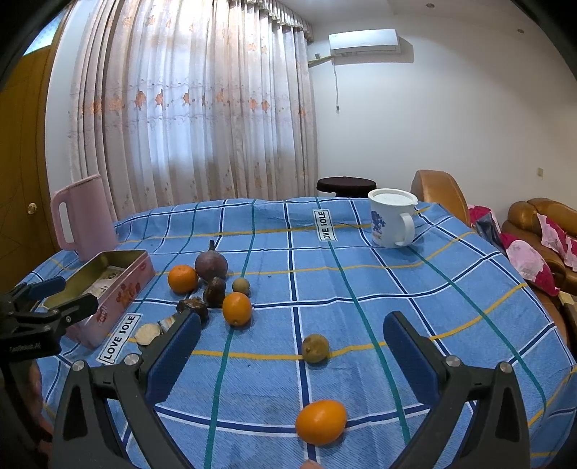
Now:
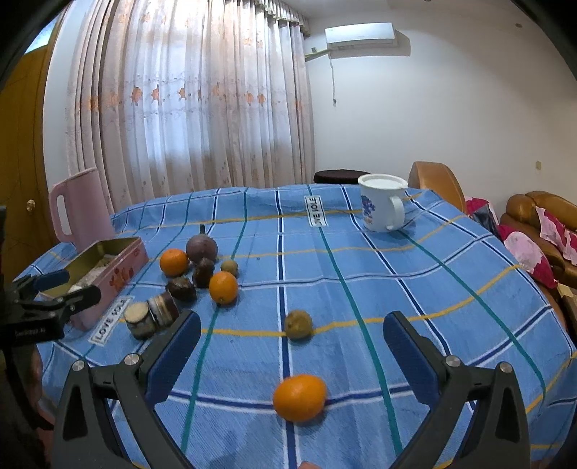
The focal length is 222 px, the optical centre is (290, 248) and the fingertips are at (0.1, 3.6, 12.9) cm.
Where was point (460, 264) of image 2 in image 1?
[469, 283]
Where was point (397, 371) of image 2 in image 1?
[411, 392]
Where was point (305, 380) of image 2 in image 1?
[327, 405]
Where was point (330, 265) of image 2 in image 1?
[343, 284]
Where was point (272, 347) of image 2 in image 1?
[290, 372]
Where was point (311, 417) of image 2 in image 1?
[333, 439]
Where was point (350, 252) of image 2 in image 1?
[361, 270]
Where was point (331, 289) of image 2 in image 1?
[345, 310]
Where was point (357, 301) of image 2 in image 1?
[371, 323]
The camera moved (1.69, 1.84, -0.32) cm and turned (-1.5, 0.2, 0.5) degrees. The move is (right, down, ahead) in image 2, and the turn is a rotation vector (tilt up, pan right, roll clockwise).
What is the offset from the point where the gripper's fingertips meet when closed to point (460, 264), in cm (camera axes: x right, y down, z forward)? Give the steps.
Same point in image 1: (469, 283)
Lens distortion: too large to triangulate
Estimated depth ~ 24.1 cm
Right of the camera ~ 23.6 cm
Down from the camera ~ 2.3 cm
From the fingertips = (right, down, depth) - fingertips = (23.6, 2.3, 24.1) - (0.1, 3.6, 12.9) = (23.5, -1.3, 11.2) cm
Between the fingers? no
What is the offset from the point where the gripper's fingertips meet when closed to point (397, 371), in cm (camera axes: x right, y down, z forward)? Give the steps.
Same point in image 1: (411, 392)
Lens distortion: too large to triangulate
Estimated depth ~ 14.5 cm
Right of the camera ~ 8.6 cm
Down from the camera ~ 10.0 cm
From the fingertips = (right, down, depth) - fingertips = (8.6, 10.0, 14.5) - (0.1, 3.6, 12.9) = (8.5, 6.4, 1.6) cm
Between the fingers? no
